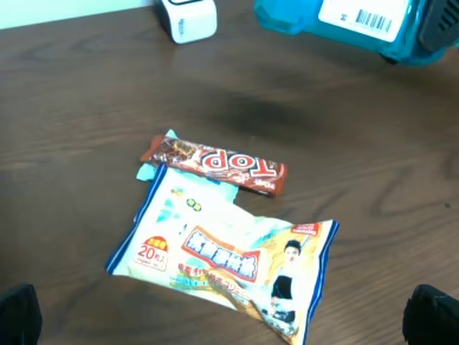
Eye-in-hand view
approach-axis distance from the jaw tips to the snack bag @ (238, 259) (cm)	24.8
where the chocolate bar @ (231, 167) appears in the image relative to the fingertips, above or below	above
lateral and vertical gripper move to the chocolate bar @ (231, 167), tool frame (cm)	1.4 to the right; 13.5 down
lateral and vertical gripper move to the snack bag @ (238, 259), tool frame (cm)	2.0 to the right; 18.7 down
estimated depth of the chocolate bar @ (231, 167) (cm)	47.7
